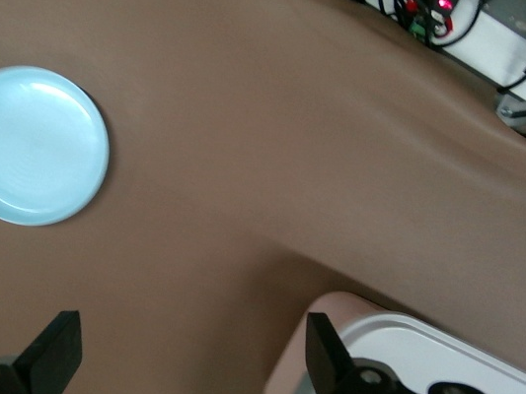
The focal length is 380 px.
hand-frame displacement to the light blue plate located at column 29, row 140	21.9 cm to the left, 9.5 cm up and 30.7 cm forward.
